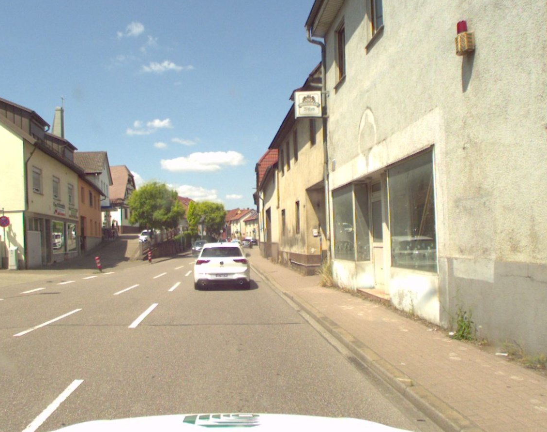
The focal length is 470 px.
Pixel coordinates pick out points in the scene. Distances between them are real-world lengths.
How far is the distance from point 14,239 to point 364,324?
22210 mm

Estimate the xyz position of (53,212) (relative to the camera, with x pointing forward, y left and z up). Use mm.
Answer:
(29114, 14434, 229)

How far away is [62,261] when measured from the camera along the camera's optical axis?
31008 millimetres

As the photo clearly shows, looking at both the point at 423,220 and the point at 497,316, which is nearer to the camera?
the point at 497,316

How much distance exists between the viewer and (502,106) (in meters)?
5.59

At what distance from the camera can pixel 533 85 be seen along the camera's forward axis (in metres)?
5.08

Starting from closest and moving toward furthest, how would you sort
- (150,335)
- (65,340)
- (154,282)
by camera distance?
1. (65,340)
2. (150,335)
3. (154,282)

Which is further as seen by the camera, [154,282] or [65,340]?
[154,282]

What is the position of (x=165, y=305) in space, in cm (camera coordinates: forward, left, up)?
(1050, 254, -204)

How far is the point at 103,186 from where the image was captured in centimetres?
5458

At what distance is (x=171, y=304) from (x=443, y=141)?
22.7 feet

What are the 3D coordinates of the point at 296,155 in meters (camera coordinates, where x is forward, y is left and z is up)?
(19.10, -0.80, 2.37)

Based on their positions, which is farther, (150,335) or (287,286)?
(287,286)

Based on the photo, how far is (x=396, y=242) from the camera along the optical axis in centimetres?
870

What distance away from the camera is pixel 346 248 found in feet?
39.2

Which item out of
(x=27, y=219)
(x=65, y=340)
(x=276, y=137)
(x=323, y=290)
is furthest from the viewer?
(x=27, y=219)

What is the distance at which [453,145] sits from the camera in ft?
21.7

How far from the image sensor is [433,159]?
281 inches

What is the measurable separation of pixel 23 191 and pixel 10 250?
10.4 ft

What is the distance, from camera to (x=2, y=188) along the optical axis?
23.6 metres

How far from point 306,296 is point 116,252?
3369 centimetres

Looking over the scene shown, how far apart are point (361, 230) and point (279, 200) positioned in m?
12.8

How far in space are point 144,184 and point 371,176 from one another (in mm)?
35640
